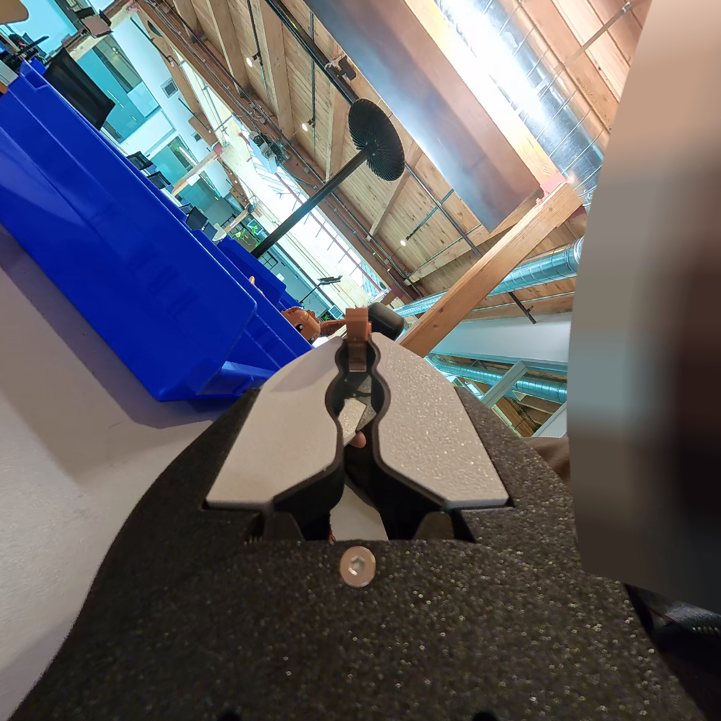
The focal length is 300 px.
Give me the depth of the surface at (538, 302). That's 387.7 cm.
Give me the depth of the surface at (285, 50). That's 418.0 cm.
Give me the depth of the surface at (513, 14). That's 146.5 cm.
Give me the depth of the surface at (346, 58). That's 322.4 cm.
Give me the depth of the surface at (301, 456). That's 7.3 cm.
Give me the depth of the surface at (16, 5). That's 115.8 cm.
